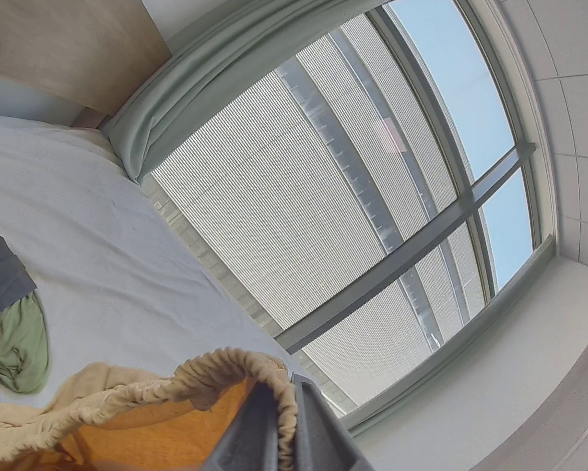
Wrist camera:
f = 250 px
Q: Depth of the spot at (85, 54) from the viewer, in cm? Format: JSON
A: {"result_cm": 50.1}
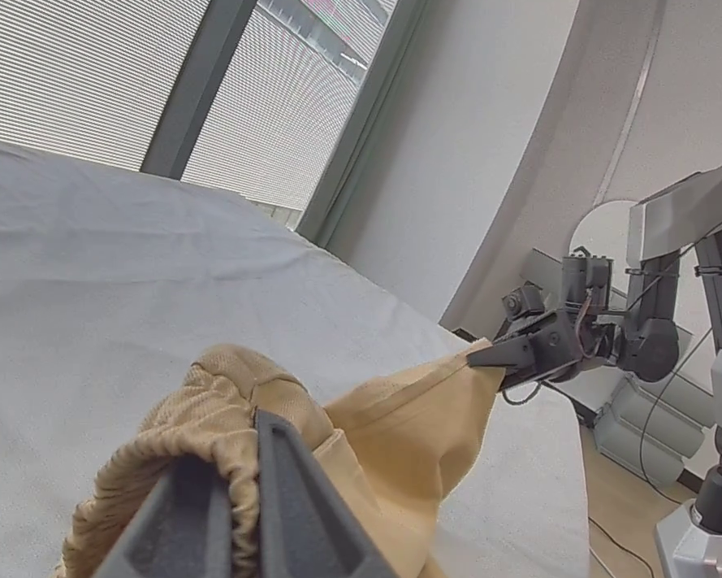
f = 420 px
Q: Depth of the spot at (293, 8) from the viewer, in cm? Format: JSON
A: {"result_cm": 146.3}
